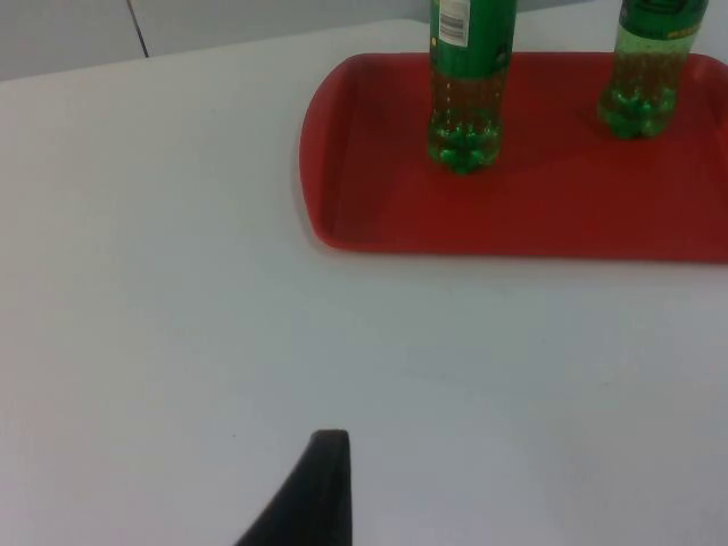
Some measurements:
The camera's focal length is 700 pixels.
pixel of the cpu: not in this picture
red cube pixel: no red cube visible
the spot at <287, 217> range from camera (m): 0.56
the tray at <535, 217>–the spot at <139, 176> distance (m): 0.33
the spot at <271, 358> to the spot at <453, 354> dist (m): 0.12
